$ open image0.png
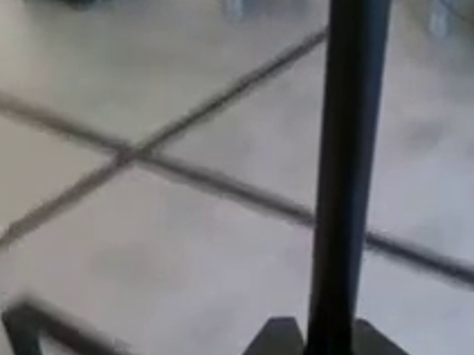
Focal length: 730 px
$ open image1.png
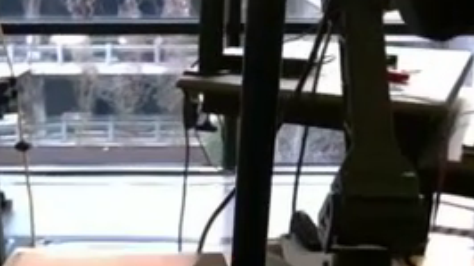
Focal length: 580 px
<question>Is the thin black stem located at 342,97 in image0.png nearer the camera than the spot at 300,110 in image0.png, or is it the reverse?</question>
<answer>The thin black stem located at 342,97 in image0.png is closer.</answer>
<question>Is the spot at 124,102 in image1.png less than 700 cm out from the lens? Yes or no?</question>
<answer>Yes</answer>
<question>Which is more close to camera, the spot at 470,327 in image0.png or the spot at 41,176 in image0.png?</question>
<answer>The nearer one is the spot at 470,327 in image0.png.</answer>
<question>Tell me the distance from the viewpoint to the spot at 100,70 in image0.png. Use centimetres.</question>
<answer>Maybe 292 cm.</answer>
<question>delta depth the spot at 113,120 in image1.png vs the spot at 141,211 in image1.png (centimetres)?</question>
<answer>Roughly 52 cm farther from the camera.</answer>
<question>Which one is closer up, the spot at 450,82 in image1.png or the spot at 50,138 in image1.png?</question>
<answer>The spot at 450,82 in image1.png, it seems.</answer>
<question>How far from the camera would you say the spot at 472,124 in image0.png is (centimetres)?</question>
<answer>It's about 238 cm away.</answer>
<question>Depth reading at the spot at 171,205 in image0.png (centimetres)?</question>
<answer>I'd estimate 208 cm.</answer>
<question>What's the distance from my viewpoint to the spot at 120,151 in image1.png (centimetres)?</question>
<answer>Looks like 330 cm.</answer>
